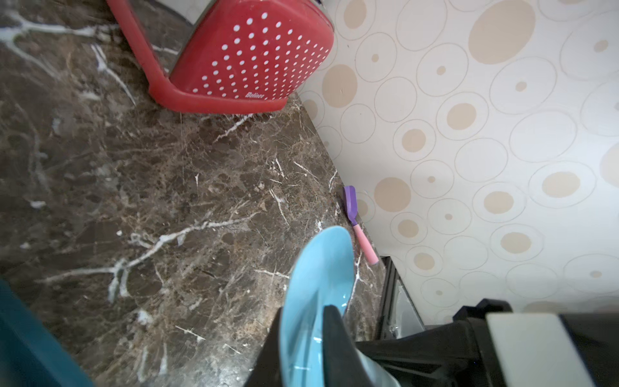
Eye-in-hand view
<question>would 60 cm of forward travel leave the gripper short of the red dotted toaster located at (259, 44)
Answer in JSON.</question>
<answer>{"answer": false}</answer>
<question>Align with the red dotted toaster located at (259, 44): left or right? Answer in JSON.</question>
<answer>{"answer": "left"}</answer>
